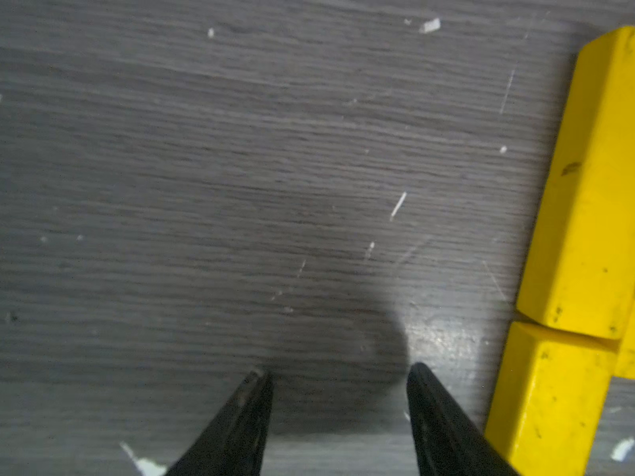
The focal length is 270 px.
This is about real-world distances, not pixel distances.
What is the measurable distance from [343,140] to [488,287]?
7.3cm

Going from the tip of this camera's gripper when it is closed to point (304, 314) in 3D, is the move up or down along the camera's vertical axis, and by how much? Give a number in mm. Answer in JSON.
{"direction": "up", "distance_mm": 23}

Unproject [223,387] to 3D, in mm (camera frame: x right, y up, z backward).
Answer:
(-33, -50, -98)

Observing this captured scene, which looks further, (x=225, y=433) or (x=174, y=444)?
(x=174, y=444)

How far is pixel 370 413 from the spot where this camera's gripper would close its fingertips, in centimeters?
2.0

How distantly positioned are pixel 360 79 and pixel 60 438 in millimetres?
154

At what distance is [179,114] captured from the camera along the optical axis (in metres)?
0.086

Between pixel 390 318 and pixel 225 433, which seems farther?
pixel 390 318

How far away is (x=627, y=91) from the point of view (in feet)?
0.238

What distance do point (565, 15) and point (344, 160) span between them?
0.291 ft

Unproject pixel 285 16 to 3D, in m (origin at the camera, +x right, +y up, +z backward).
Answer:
(-0.010, 0.066, -0.083)

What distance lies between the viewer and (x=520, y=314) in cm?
9.7

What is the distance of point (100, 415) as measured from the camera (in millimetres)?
99

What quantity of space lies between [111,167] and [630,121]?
16.1 cm

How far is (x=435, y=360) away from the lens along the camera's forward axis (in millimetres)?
99

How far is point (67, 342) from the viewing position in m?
0.095

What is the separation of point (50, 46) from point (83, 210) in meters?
0.046

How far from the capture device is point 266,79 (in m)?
0.085

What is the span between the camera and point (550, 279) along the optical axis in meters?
0.084

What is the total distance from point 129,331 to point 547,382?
0.464 feet

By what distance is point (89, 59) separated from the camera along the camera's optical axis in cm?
8.4

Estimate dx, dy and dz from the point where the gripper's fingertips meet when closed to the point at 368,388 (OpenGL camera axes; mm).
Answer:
(13, -4, -3)

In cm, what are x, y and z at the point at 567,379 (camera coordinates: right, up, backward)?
(8.4, -4.4, -8.5)

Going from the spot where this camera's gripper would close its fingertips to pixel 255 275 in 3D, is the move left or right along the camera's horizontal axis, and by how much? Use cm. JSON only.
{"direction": "left", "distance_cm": 2.7}
